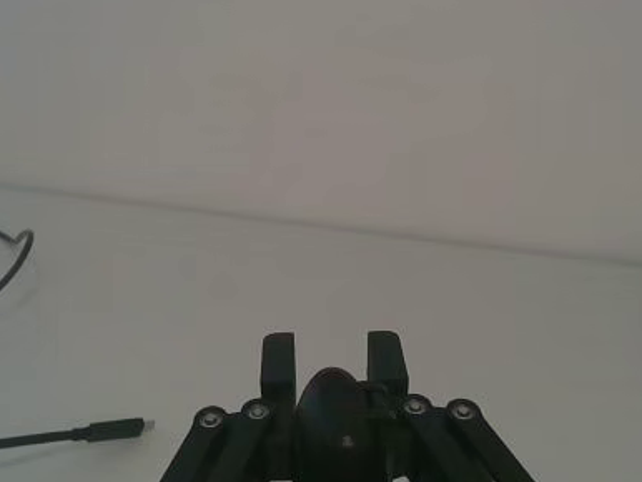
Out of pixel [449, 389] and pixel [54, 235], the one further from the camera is pixel [54, 235].
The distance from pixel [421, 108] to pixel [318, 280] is 172 millimetres.
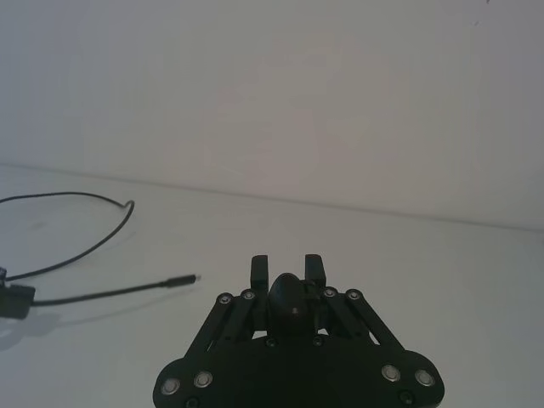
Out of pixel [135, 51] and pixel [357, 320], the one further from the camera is pixel [135, 51].
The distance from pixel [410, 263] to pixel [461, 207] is 200 millimetres.
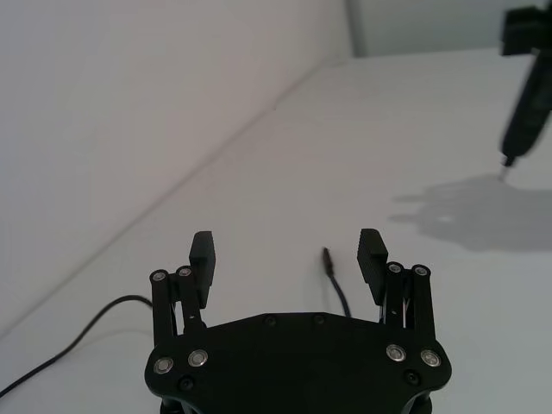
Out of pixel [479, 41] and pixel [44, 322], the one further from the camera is pixel [479, 41].
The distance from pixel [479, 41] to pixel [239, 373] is 784 millimetres.
